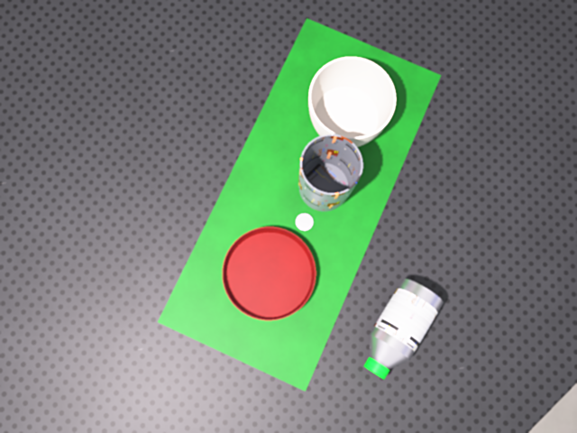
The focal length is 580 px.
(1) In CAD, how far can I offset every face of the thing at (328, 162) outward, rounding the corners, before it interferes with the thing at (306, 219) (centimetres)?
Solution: 1.0cm
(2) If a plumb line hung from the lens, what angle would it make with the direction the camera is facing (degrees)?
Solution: 11°
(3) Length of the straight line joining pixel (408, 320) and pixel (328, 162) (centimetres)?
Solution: 23.8cm
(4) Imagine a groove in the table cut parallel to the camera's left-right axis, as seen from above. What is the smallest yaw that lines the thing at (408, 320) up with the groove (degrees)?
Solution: 57°
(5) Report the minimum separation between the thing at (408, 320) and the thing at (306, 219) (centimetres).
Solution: 13.9cm
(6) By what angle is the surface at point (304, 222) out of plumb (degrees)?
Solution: 90°
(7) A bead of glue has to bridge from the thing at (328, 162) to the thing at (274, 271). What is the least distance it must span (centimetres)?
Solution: 4.6cm
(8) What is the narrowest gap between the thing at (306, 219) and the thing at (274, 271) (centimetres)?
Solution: 1.7cm
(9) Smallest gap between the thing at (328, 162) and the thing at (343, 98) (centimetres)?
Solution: 1.3cm
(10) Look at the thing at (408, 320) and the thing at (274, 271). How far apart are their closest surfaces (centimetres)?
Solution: 8.9cm
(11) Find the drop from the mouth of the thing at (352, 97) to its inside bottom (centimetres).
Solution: 6.9cm
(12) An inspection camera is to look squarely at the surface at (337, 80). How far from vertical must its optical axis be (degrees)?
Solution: 78°
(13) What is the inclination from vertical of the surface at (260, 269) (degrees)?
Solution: 90°
